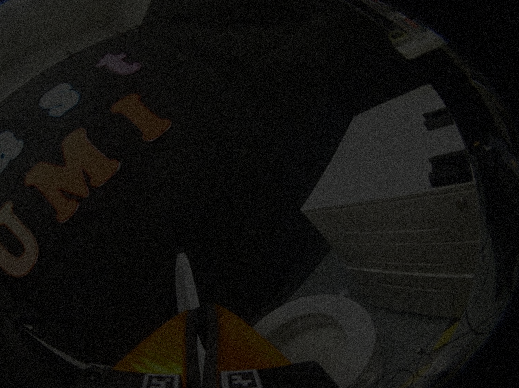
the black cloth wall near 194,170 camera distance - 99 centimetres
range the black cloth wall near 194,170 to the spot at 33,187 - 76 centimetres
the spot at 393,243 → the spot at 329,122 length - 114 centimetres
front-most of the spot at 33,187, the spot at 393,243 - The spot at 393,243
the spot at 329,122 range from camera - 134 centimetres
